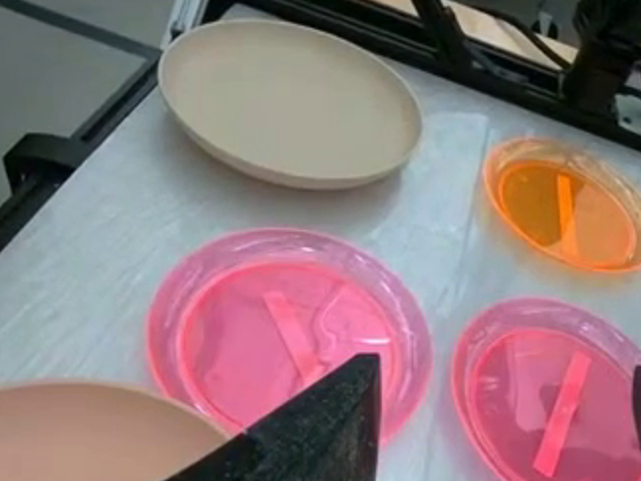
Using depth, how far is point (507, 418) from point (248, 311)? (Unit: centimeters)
16.2 centimeters

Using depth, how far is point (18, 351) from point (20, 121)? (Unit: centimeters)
146.0 centimeters

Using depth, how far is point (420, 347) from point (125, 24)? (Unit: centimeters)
188.3 centimeters

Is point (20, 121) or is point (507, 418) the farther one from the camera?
Point (20, 121)

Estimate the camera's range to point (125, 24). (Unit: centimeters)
202.2 centimeters

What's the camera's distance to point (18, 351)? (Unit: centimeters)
34.1 centimeters

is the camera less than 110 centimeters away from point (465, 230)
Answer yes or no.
Yes

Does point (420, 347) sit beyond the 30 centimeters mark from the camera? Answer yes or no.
Yes

